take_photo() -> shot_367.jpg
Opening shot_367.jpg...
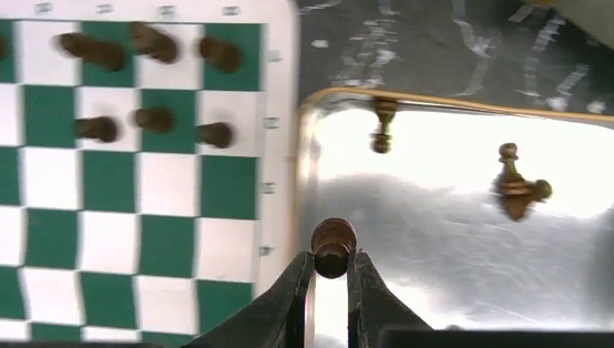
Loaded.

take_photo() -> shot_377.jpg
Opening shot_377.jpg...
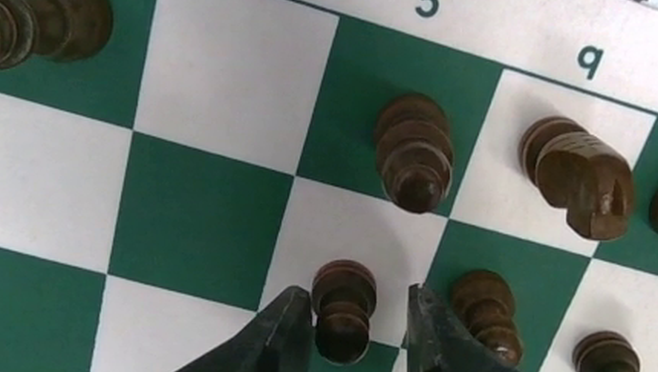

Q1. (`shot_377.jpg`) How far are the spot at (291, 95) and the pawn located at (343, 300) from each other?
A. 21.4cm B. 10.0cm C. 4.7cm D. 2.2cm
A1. C

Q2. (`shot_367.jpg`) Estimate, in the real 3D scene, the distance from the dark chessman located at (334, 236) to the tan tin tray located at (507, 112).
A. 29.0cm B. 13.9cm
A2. B

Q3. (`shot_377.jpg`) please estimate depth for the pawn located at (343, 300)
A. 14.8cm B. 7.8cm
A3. A

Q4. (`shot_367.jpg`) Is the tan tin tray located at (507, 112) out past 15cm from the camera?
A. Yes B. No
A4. A

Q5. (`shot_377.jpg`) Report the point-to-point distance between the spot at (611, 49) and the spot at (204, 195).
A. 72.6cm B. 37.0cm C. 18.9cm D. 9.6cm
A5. D

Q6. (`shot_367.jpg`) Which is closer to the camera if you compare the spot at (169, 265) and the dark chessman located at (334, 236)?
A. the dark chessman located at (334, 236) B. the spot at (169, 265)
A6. A

